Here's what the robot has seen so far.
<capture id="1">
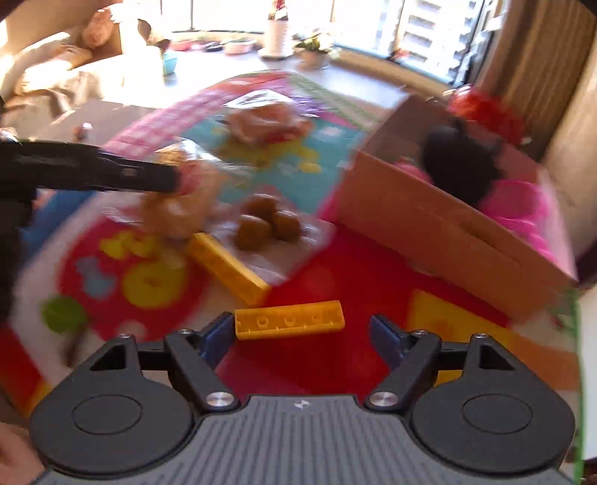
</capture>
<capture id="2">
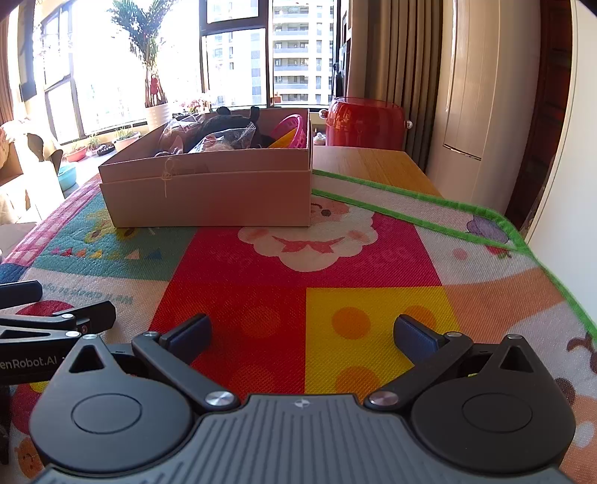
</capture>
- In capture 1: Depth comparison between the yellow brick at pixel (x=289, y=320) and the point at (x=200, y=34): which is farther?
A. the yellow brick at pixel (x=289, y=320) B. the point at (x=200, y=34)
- B.
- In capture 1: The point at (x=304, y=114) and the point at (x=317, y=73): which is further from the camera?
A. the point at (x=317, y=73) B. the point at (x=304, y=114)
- A.
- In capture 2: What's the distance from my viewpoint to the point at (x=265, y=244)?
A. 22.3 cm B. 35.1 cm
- A.
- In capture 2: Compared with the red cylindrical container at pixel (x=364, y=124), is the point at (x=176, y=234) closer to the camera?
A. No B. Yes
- B.
